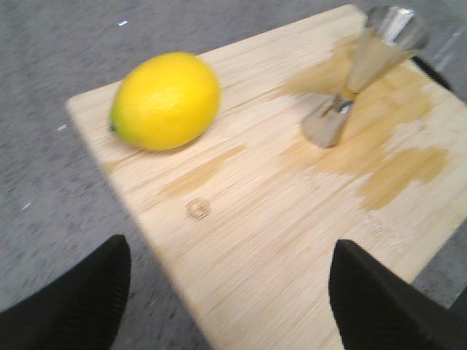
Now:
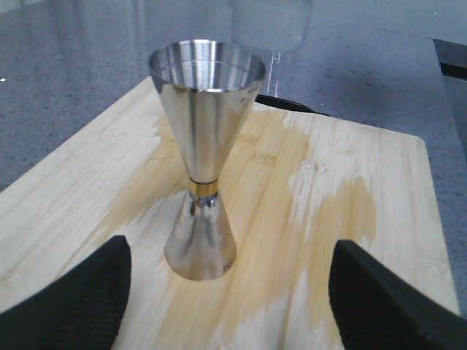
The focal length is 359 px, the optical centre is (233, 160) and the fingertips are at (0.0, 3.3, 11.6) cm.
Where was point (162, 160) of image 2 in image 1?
[325, 70]
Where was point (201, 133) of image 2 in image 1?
[368, 64]
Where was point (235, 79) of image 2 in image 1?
[405, 43]
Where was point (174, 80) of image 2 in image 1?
[375, 27]
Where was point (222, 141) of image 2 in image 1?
[374, 76]
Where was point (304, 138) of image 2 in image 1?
[429, 106]
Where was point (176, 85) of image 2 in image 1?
[374, 31]
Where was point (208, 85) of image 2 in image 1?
[389, 39]
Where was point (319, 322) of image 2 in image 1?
[363, 196]
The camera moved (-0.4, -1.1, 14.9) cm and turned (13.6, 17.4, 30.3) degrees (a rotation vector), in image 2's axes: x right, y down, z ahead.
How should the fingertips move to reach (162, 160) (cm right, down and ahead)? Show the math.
Match in image 1: (325, 70)
Lens distortion: small
Corrected for the turn = (325, 70) rotated by (-13.6, -17.4, -30.3) degrees = (184, 150)
Parallax in x = 184 - 162 = 22 px
Pixels from centre = 184 - 233 = -49 px
Depth = (focal length * move right - pixels from centre * move ahead) / parallax = (359 * (-0.4) - (-49) * 14.9) / 22 = (-143.6 - (-730.1)) / 22 = 586.5 / 22 = 26.7 cm
Right of the camera = (x - centre x) * depth / focal length = (162 - 233) * 26.7 / 359 = -5.3 cm
Down from the camera = (y - centre y) * depth / focal length = (160 - 160) * 26.7 / 359 = 0.0 cm
Offset = (right, down, depth) - fingertips = (-5.3, 0.0, 26.7) - (0.0, 3.3, 11.6) = (-5.3, -3.3, 15.1) cm
Would the fingertips close on that exact spot? no
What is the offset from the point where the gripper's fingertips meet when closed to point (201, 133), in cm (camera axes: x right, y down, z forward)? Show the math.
Match in image 1: (368, 64)
Lens distortion: small, but the parallax is too slight for a reliable depth
Depth by eye: about 13.8 cm
Right of the camera = (x - centre x) * depth / focal length = (201 - 233) * 13.8 / 359 = -1.2 cm
Down from the camera = (y - centre y) * depth / focal length = (133 - 160) * 13.8 / 359 = -1.0 cm
Offset = (right, down, depth) - fingertips = (-1.2, -1.0, 13.8) - (0.0, 3.3, 11.6) = (-1.2, -4.3, 2.2) cm
Would the fingertips close on that exact spot? no
